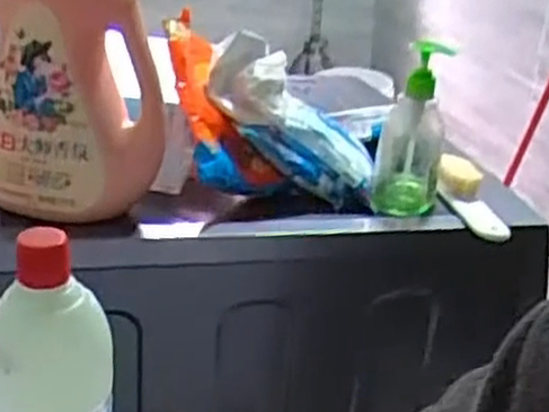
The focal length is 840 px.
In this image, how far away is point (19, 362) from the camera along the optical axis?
15.48 inches

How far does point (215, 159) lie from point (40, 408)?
41.3 centimetres

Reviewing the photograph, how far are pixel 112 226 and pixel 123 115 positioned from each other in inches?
4.00

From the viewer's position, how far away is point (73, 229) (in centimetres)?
74.9

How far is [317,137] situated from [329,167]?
3.3 cm

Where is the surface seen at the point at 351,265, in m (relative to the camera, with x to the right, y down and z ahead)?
(0.074, 0.058, 0.814)

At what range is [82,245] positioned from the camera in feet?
2.44

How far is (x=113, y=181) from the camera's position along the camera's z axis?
2.493ft

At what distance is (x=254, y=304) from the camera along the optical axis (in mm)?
826

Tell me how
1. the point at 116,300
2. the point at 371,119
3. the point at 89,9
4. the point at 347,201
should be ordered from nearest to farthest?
the point at 89,9 < the point at 116,300 < the point at 347,201 < the point at 371,119

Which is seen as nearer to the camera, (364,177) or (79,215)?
(79,215)

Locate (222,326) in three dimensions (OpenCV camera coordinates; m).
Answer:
(-0.052, 0.121, 0.837)

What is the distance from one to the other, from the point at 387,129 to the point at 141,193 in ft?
0.95

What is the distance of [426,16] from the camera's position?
1.71 m

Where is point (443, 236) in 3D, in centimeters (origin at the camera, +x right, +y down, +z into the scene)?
(16.3, 3.0, 81.7)

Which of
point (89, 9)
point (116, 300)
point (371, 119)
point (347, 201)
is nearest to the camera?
point (89, 9)

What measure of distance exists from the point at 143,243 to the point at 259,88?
186 mm

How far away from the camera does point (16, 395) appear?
15.69 inches

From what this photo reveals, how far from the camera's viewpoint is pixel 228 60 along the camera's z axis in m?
0.86

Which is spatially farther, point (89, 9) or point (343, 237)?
point (343, 237)

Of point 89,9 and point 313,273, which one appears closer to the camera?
point 89,9

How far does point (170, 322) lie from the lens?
32.17 inches

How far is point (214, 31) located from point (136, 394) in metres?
1.57
